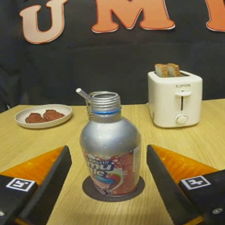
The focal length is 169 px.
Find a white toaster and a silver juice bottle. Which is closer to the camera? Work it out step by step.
White toaster: at (174, 98), depth ~ 41.1 cm
Silver juice bottle: at (110, 144), depth ~ 17.4 cm
Comparison: 17.4 < 41.1
Closer to the camera: silver juice bottle
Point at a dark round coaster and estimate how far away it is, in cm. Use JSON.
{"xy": [114, 198], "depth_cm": 20.9}
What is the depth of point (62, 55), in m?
0.864
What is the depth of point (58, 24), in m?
0.826
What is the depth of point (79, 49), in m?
0.828
